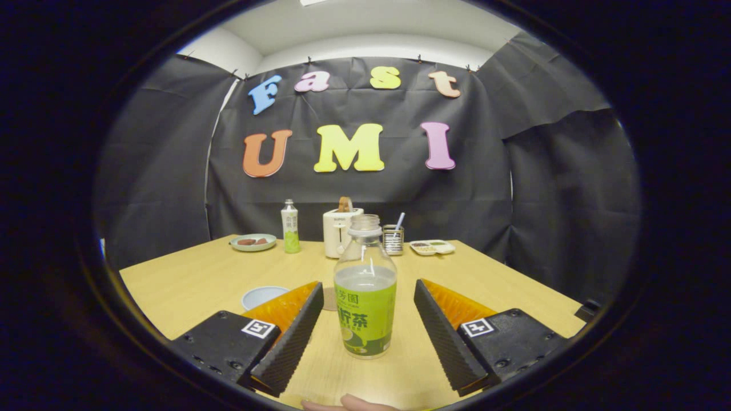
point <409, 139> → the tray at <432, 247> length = 59 cm
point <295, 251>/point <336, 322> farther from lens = point <295, 251>
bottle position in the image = <365, 289>
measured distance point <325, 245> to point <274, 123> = 85 cm
